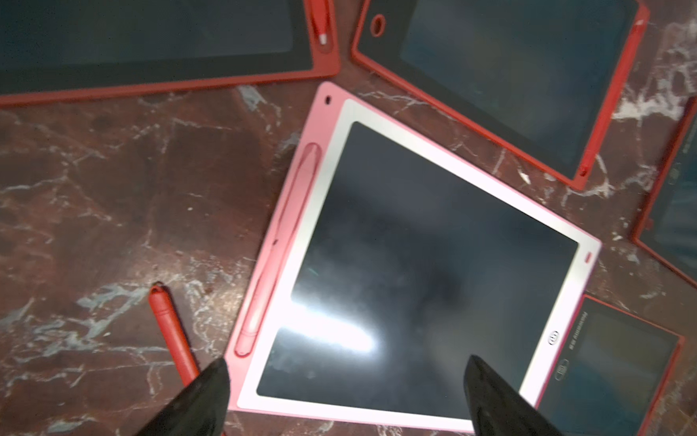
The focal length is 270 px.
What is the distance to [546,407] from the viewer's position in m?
0.262

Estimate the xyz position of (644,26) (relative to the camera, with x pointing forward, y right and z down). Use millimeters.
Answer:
(219, 241, -146)

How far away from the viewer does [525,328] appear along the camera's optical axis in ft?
0.762

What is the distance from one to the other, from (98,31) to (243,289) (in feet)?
0.427

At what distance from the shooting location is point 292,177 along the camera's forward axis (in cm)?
15.0

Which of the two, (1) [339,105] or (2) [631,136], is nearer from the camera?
(1) [339,105]

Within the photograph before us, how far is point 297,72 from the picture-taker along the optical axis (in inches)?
5.55

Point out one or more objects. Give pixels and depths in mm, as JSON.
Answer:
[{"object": "red stylus", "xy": [173, 334], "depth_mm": 142}, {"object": "long pink groove", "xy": [279, 252], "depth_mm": 154}, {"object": "pink-and-white writing tablet", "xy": [427, 244], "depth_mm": 186}]

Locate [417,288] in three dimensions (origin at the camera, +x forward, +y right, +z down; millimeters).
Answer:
(189, 49, 47)

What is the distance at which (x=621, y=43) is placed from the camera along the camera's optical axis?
0.215m

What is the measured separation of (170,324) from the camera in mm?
141

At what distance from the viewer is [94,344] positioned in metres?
0.134

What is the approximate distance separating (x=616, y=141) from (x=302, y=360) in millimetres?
314

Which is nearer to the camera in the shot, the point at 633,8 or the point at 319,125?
the point at 319,125

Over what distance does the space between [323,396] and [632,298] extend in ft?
1.113

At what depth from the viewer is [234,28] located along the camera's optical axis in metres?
0.129

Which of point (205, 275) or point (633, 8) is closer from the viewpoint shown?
point (205, 275)

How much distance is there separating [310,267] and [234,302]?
4.7cm
